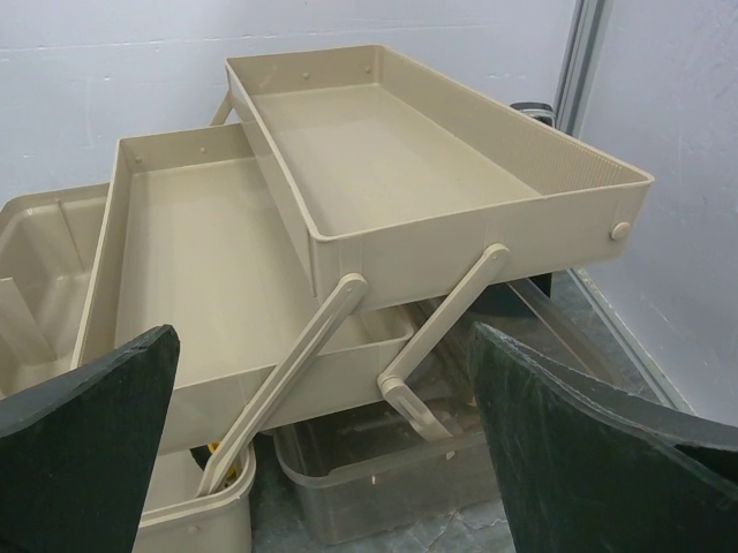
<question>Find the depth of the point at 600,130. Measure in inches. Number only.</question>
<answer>24.1</answer>
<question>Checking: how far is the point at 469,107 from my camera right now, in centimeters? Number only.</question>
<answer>38.1</answer>
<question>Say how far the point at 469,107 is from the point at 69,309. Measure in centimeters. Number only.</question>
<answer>45.2</answer>
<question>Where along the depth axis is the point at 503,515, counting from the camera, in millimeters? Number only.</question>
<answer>345</answer>
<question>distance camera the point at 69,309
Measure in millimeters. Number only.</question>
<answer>514</answer>
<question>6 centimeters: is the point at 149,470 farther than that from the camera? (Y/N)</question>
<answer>Y</answer>
